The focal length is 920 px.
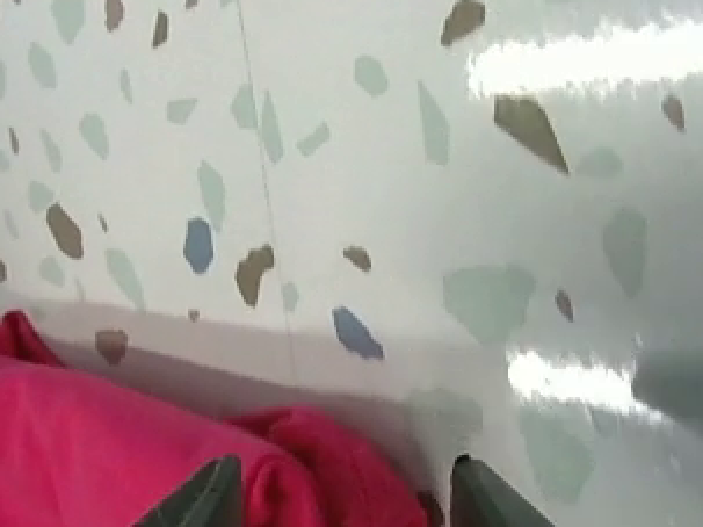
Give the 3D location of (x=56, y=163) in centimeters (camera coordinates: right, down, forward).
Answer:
(-8.8, -2.9, 27.8)

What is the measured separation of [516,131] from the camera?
16.0 centimetres

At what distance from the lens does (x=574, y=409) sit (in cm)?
16.4

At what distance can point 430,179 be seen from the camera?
0.18 m

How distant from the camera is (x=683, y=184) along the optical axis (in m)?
0.14

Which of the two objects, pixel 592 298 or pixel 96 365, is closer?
pixel 592 298

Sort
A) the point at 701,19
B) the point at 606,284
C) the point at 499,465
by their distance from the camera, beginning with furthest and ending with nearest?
the point at 499,465 → the point at 606,284 → the point at 701,19

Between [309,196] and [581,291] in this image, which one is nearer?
[581,291]

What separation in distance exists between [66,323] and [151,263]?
0.215 ft

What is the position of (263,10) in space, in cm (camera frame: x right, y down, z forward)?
(-1.9, -5.3, 19.8)

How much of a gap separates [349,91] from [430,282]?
0.135 ft

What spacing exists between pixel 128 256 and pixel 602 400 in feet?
0.50

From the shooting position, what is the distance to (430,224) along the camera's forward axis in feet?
0.59

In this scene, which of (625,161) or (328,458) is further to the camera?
(328,458)

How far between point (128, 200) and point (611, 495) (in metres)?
0.15

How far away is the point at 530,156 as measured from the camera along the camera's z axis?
0.523 feet

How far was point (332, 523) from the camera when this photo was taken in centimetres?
17.8

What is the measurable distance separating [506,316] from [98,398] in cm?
11.9

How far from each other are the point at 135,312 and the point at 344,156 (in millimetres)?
104

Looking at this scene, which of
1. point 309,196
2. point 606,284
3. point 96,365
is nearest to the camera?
point 606,284

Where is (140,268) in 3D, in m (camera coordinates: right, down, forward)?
(-0.060, 0.002, 0.260)

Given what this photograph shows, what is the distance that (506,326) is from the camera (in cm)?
17.1

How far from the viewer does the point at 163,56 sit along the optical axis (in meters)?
0.23
